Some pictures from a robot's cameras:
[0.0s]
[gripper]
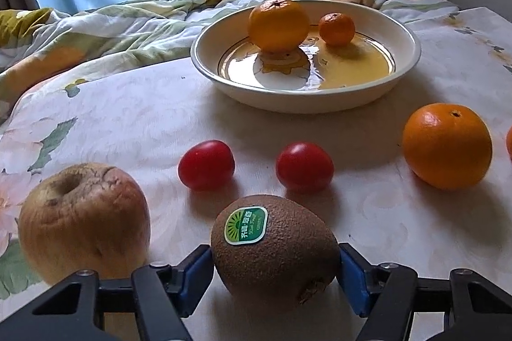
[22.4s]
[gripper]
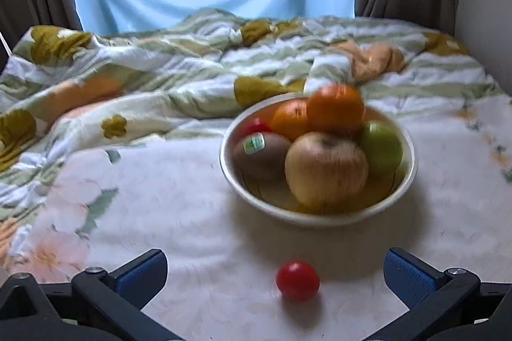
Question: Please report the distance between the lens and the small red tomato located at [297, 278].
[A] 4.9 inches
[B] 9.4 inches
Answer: B

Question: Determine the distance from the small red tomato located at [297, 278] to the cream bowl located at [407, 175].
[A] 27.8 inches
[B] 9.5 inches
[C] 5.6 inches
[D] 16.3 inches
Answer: C

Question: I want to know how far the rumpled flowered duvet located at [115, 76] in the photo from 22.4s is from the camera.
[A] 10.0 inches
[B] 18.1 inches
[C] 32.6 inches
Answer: C

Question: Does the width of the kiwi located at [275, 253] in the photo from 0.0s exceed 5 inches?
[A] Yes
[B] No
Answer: B

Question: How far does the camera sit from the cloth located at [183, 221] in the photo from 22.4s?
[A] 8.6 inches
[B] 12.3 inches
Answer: B

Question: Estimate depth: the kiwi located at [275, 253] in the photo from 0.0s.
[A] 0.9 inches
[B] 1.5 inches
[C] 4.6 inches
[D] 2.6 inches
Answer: C

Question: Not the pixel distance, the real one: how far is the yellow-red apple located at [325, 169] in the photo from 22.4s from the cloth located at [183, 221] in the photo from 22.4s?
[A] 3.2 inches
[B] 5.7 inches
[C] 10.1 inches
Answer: B

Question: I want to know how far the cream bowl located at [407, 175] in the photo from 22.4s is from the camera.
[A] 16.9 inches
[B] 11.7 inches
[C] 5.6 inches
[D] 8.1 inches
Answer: B

